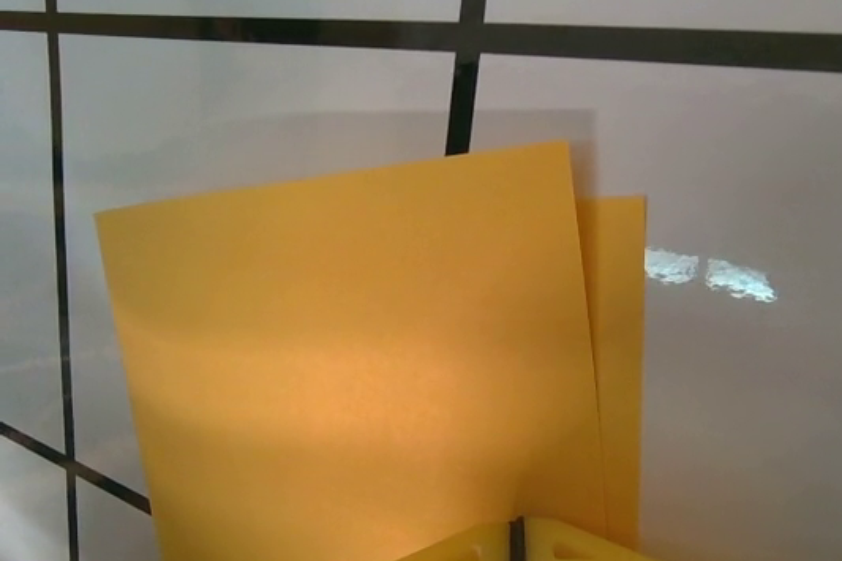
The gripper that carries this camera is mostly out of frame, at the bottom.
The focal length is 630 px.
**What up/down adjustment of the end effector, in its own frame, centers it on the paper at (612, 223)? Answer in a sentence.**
The TCP, moving up or down in the gripper's frame to center on the paper at (612, 223), needs to go 4.8cm up.

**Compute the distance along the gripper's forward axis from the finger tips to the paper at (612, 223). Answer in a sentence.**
The paper at (612, 223) lies ahead of the gripper tips, along the gripper axis, by 1.1cm.

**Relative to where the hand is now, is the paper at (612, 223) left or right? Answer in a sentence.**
To reach the paper at (612, 223), the hand has to go right.

